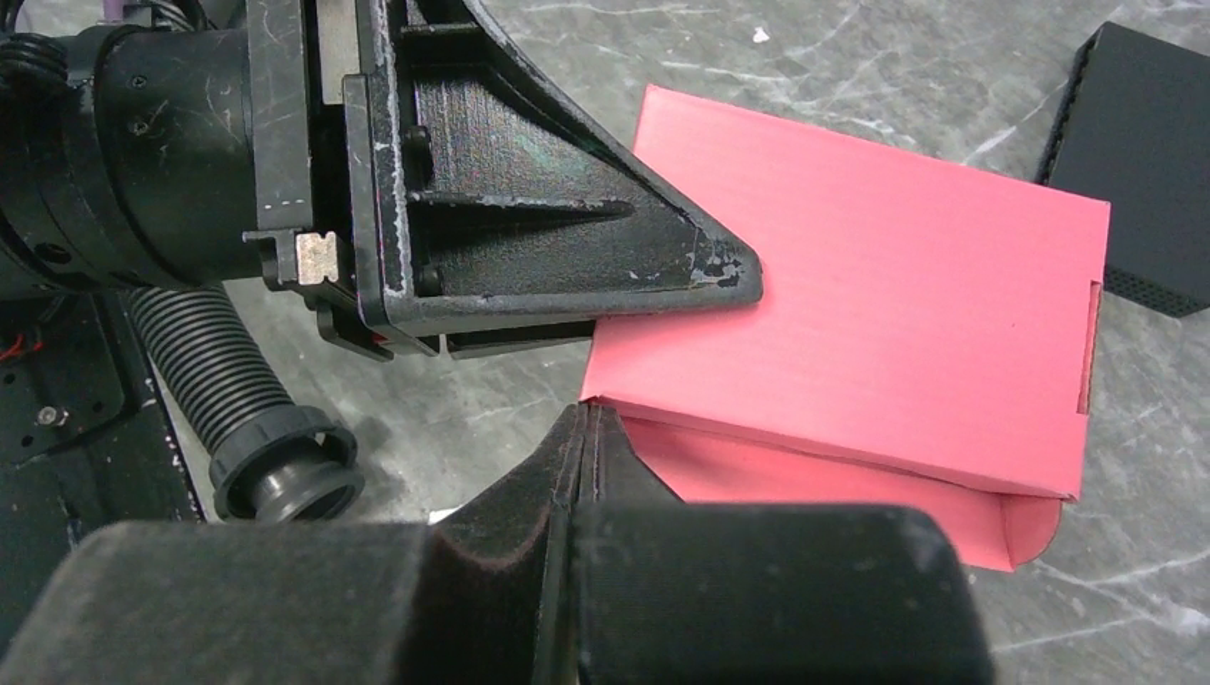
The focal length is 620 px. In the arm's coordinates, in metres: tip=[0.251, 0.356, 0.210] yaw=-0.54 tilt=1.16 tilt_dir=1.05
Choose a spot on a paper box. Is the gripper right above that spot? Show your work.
Paper box: pixel (883, 388)
Where the gripper would land: (619, 479)
Error right in the picture ≈ 0.071 m
Error up in the picture ≈ 0.008 m
Picture right, in the arm's axes = (cos(yaw), sin(yaw)) = (cos(-0.54), sin(-0.54)) = (0.858, -0.514)
Picture up, in the arm's axes = (-sin(yaw), cos(yaw)) = (0.514, 0.858)
Move = error right * picture right + error up * picture up = 0.071 * (0.858, -0.514) + 0.008 * (0.514, 0.858) = (0.065, -0.030) m
Target = tip + move = (0.251, 0.356) + (0.065, -0.030) = (0.316, 0.326) m
Length of the move = sqrt(0.065^2 + (-0.030)^2) = 0.072 m
Lined up (within 0.02 m)? 0.072 >= 0.02, so no
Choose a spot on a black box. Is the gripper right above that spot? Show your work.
Black box: pixel (1127, 149)
Where the gripper would land: (619, 479)
Error right in the picture ≈ 0.297 m
Error up in the picture ≈ 0.186 m
Picture right, in the arm's axes = (cos(yaw), sin(yaw)) = (cos(-0.54), sin(-0.54)) = (0.858, -0.514)
Picture up, in the arm's axes = (-sin(yaw), cos(yaw)) = (0.514, 0.858)
Move = error right * picture right + error up * picture up = 0.297 * (0.858, -0.514) + 0.186 * (0.514, 0.858) = (0.350, 0.007) m
Target = tip + move = (0.251, 0.356) + (0.350, 0.007) = (0.601, 0.363) m
Length of the move = sqrt(0.350^2 + 0.007^2) = 0.350 m
Lined up (within 0.02 m)? 0.350 >= 0.02, so no
